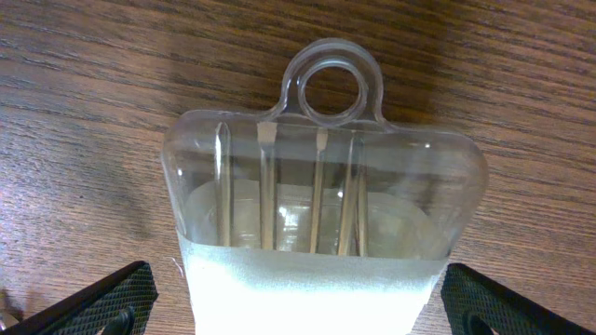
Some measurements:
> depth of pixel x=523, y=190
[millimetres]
104
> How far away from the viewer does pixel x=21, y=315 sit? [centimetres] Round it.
12
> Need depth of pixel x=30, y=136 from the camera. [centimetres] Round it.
9
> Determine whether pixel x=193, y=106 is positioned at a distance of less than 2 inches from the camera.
no
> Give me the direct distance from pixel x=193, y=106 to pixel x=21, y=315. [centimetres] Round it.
12
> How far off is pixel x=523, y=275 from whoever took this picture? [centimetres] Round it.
12
